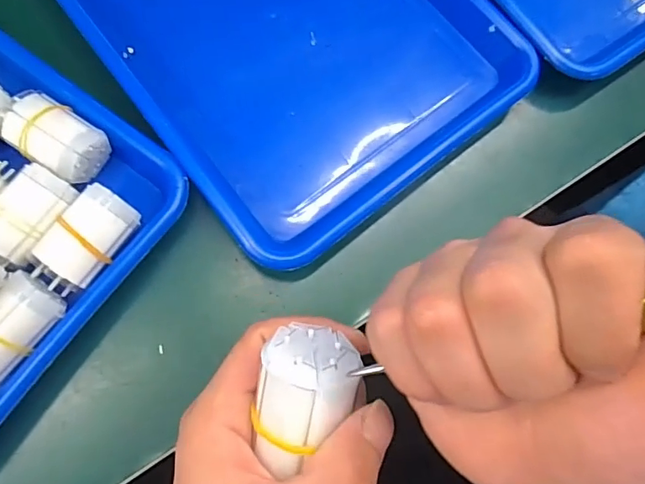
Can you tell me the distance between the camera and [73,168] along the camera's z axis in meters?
0.306

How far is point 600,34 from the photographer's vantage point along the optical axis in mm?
381

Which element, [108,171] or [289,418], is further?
[108,171]

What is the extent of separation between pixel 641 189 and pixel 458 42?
32.7 cm

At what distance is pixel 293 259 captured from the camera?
0.309m

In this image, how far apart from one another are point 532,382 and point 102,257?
247 millimetres

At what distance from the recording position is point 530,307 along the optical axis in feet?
0.429

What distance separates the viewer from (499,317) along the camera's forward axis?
0.133m

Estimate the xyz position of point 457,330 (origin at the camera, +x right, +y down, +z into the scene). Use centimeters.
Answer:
(3.6, 2.3, 14.0)

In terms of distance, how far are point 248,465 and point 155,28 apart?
31.6cm

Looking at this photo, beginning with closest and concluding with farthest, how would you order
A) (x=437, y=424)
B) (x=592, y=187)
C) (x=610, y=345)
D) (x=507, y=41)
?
1. (x=610, y=345)
2. (x=437, y=424)
3. (x=507, y=41)
4. (x=592, y=187)

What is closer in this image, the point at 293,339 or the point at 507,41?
the point at 293,339

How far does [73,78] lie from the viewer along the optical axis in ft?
1.065

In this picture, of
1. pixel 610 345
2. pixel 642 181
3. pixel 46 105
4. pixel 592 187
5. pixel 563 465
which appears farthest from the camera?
pixel 592 187

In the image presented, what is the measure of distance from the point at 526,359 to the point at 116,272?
24.2 cm

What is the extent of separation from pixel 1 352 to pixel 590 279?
0.292m

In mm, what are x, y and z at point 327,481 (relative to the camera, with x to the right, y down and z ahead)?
(1, 80, 181)

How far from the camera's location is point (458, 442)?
180 millimetres

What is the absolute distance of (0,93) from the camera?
1.012 feet

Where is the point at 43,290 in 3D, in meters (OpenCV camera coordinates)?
(-0.160, 0.026, 0.289)

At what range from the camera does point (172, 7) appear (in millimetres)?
374

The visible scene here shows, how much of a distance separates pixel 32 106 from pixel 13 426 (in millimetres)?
192

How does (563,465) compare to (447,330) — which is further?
(563,465)
